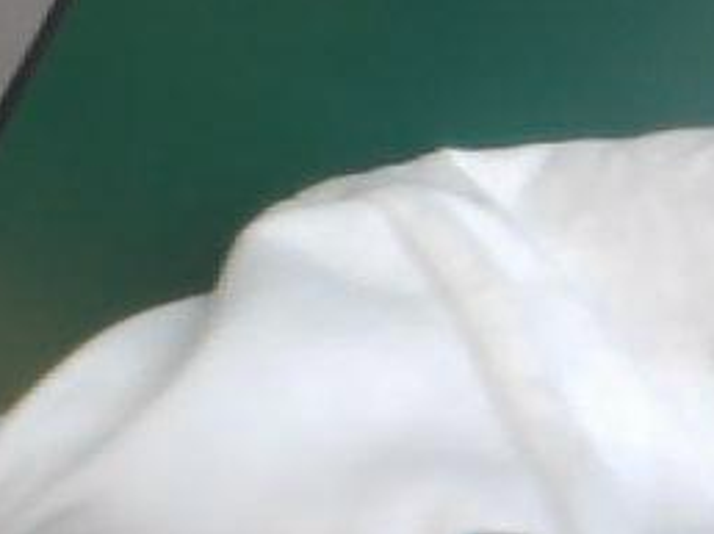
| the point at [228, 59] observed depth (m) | 0.248 |
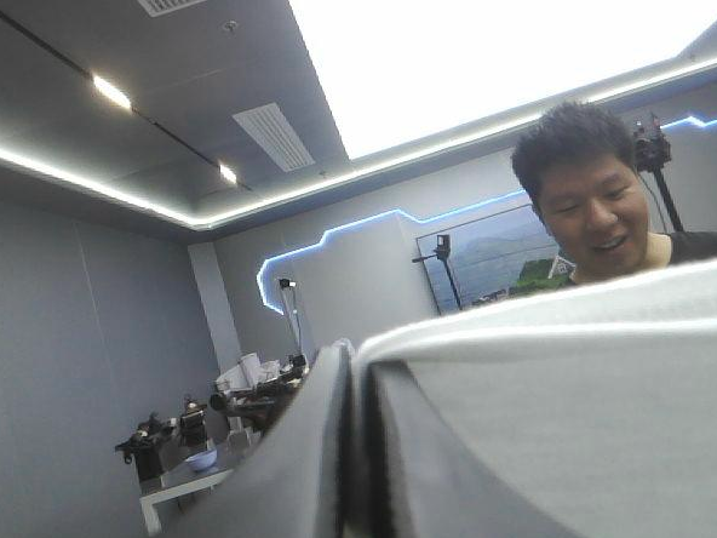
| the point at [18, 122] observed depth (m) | 2.914 |
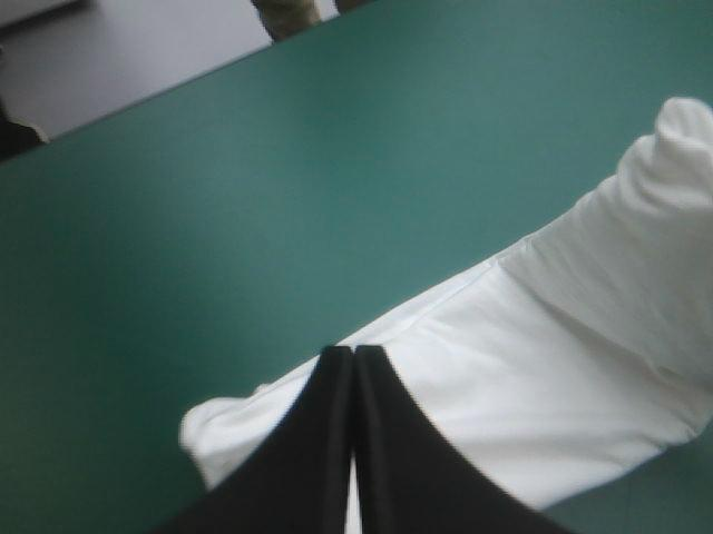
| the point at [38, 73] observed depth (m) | 1.638 |
